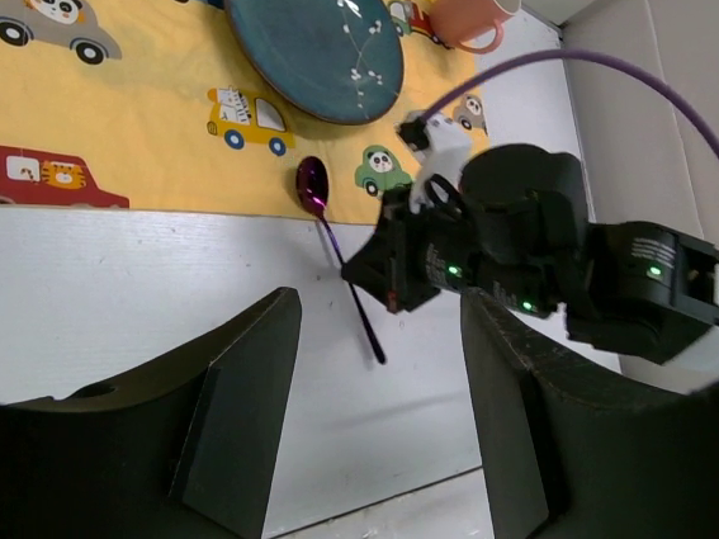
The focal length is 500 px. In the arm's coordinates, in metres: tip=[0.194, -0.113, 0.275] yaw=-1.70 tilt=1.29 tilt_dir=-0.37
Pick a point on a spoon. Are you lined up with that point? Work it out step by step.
Spoon: pixel (313, 183)
Spot straight below the gripper: (140, 356)
Error right in the picture ≈ 0.124 m
Error up in the picture ≈ 0.164 m
Picture right, in the arm's axes = (cos(yaw), sin(yaw)) = (cos(-1.70), sin(-1.70)) = (-0.129, -0.992)
Picture up, in the arm's axes = (-sin(yaw), cos(yaw)) = (0.992, -0.129)
Move = error right × picture right + error up × picture up = 0.124 × (-0.129, -0.992) + 0.164 × (0.992, -0.129) = (0.147, -0.144) m
Target = tip + move = (0.194, -0.113) + (0.147, -0.144) = (0.341, -0.257) m
Length of the move = √(0.147² + (-0.144)²) = 0.206 m
Lined up (within 0.02 m)? 0.206 ≥ 0.02, so no
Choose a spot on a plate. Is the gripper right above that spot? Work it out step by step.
Plate: pixel (316, 38)
Spot straight below the gripper: (140, 356)
Error right in the picture ≈ 0.121 m
Error up in the picture ≈ 0.332 m
Picture right, in the arm's axes = (cos(yaw), sin(yaw)) = (cos(-1.70), sin(-1.70)) = (-0.129, -0.992)
Picture up, in the arm's axes = (-sin(yaw), cos(yaw)) = (0.992, -0.129)
Move = error right × picture right + error up × picture up = 0.121 × (-0.129, -0.992) + 0.332 × (0.992, -0.129) = (0.314, -0.163) m
Target = tip + move = (0.194, -0.113) + (0.314, -0.163) = (0.508, -0.276) m
Length of the move = √(0.314² + (-0.163)²) = 0.354 m
Lined up (within 0.02 m)? 0.354 ≥ 0.02, so no
